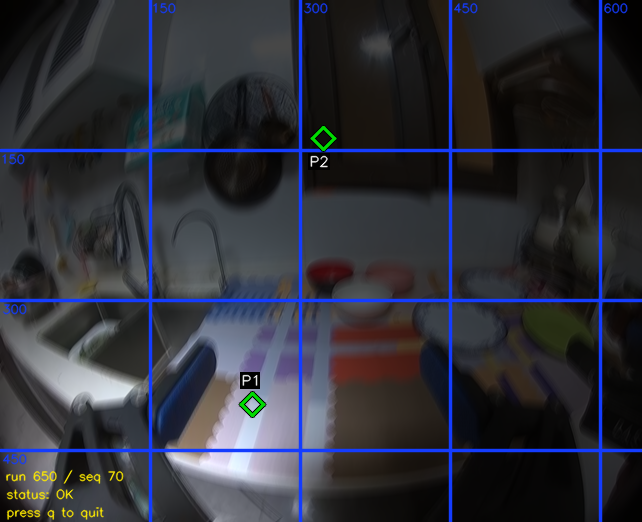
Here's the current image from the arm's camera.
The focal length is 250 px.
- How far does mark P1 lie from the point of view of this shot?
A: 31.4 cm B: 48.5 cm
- A
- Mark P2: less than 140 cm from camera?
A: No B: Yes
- B
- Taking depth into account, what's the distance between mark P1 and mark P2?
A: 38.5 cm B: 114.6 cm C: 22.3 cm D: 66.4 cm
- D
